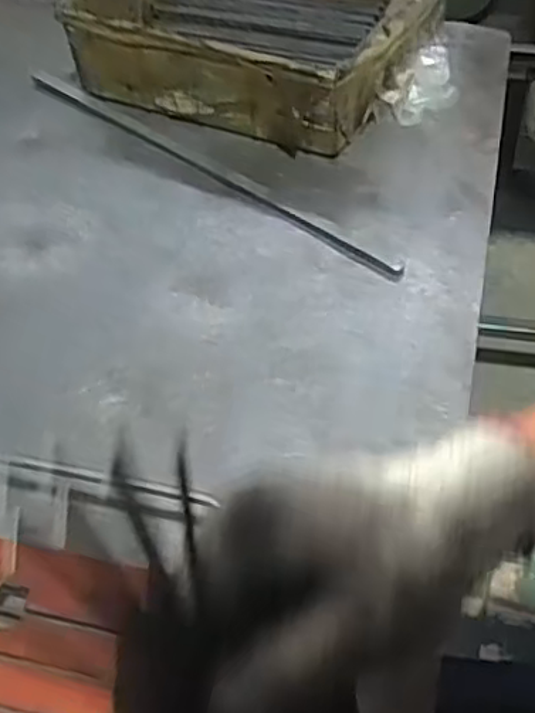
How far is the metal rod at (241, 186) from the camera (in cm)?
60.2
